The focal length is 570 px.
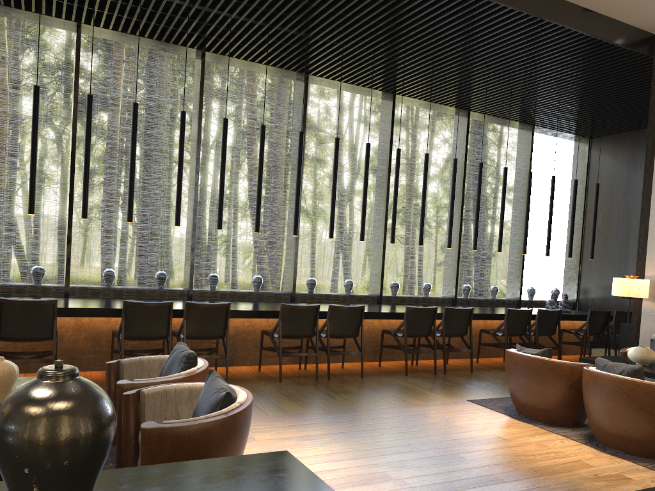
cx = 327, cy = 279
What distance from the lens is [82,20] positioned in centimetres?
664

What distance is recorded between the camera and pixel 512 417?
16.8 feet

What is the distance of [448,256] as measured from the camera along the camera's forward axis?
9537 millimetres

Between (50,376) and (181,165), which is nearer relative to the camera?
(50,376)

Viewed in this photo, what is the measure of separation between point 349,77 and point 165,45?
2.53m

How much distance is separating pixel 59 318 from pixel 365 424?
3320 mm

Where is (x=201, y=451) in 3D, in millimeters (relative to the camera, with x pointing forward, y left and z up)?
(2543, 567, -776)

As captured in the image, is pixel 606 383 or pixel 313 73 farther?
pixel 313 73

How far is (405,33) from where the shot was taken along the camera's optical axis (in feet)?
21.3

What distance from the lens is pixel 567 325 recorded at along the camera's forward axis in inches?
360

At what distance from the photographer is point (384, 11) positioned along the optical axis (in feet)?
19.5

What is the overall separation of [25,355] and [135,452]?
2.82m

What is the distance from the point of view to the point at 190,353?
357cm

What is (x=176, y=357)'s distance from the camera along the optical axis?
3.73 metres

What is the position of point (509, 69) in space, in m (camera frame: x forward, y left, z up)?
(7.43, -2.39, 2.75)

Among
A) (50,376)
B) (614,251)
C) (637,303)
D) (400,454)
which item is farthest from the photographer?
(614,251)

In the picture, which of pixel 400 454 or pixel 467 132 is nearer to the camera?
pixel 400 454

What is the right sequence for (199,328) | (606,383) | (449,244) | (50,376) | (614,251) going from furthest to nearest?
(614,251) → (449,244) → (199,328) → (606,383) → (50,376)

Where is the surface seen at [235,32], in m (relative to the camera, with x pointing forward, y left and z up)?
(6.80, 1.11, 2.97)

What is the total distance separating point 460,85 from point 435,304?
3.52 m

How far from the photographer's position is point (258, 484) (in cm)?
201

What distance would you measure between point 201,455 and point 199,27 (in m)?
5.65

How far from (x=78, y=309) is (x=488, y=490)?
4098 mm
